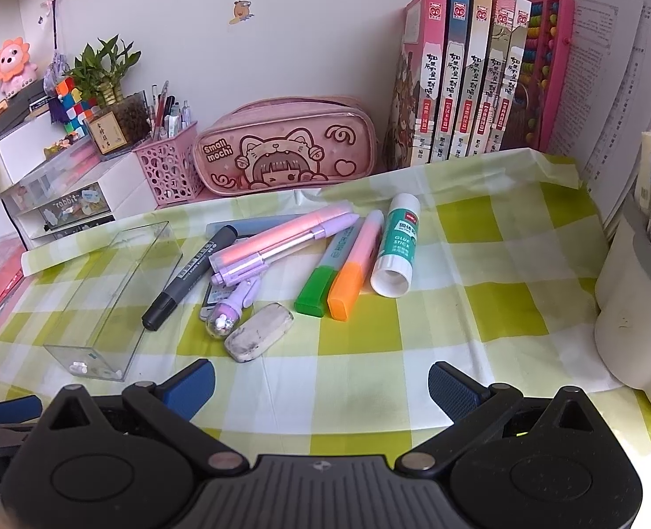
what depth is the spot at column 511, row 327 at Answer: 20.1 cm
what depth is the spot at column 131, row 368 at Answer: 22.1 cm
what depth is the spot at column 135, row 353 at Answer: 23.2 cm
